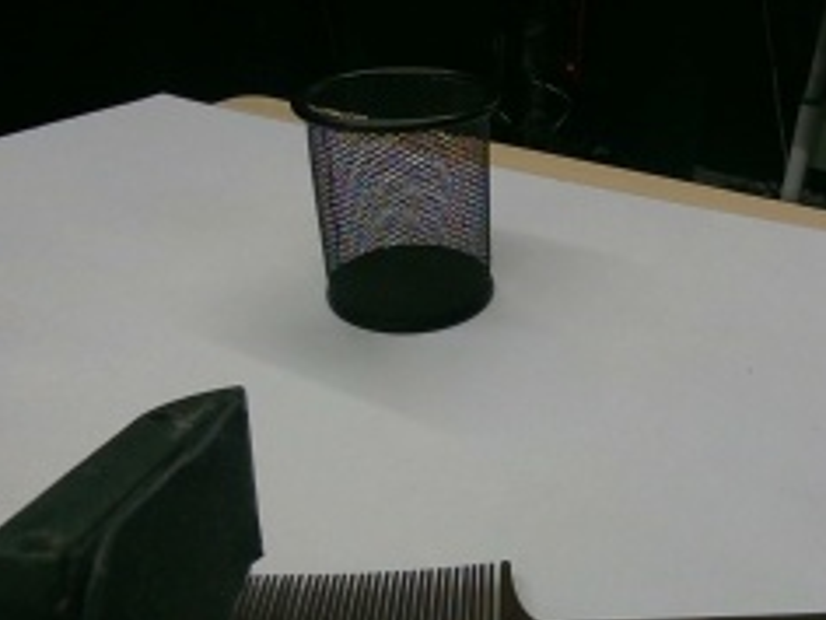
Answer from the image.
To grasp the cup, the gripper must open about three inches.
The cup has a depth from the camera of twelve inches.
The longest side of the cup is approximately five inches.
